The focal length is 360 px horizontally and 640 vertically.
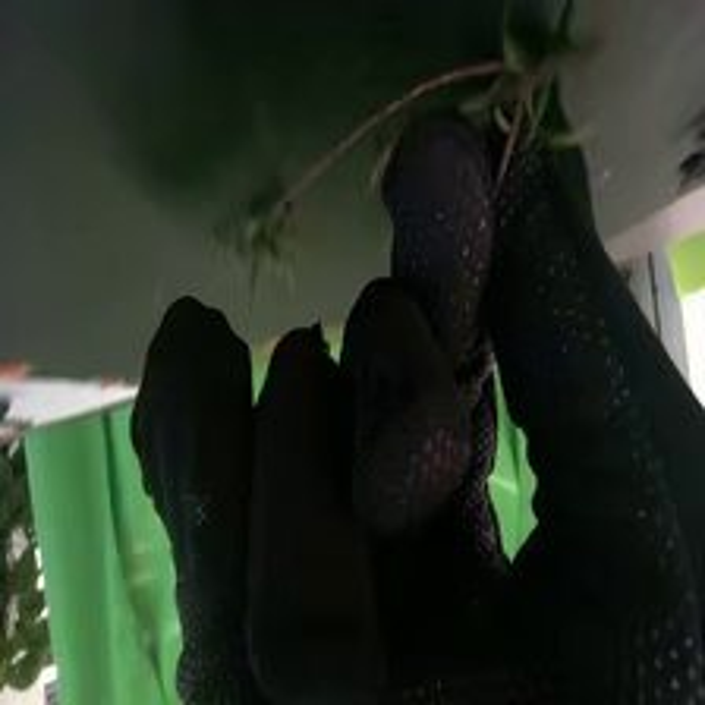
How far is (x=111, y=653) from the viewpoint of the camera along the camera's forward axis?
116.4 centimetres

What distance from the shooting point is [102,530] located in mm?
1171

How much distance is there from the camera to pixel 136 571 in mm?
1188

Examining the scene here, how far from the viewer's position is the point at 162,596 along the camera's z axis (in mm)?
1202

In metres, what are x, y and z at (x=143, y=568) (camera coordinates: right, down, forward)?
(-0.719, 0.414, 1.192)

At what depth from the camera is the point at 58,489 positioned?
3.764ft

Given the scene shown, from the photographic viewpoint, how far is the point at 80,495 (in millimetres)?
1160

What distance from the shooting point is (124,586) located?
1.18 m

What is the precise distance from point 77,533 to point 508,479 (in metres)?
1.43

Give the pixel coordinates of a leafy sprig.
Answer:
[530,70]

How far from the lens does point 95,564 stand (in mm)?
1163

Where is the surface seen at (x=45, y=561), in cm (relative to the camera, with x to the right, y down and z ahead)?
(-99.7, 38.3, 113.3)

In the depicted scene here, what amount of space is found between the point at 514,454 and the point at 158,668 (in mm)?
1269

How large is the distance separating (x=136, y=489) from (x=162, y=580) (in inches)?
7.66
